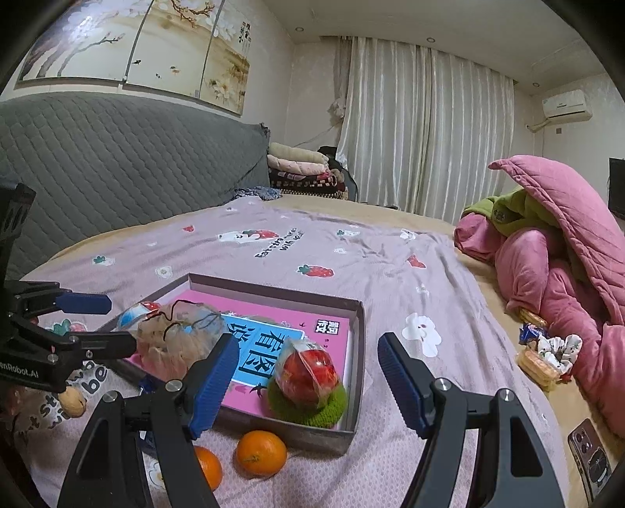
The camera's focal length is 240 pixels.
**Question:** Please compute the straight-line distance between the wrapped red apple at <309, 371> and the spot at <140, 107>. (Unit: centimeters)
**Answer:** 114.4

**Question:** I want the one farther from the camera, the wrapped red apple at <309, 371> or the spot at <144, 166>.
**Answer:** spot at <144, 166>

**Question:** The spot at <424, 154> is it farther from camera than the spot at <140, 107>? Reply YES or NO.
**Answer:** YES.

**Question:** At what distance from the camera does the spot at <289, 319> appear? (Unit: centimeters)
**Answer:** 34.3

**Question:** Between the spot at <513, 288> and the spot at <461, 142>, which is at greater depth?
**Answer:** spot at <461, 142>

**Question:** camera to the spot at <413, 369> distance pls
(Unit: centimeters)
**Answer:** 8.3

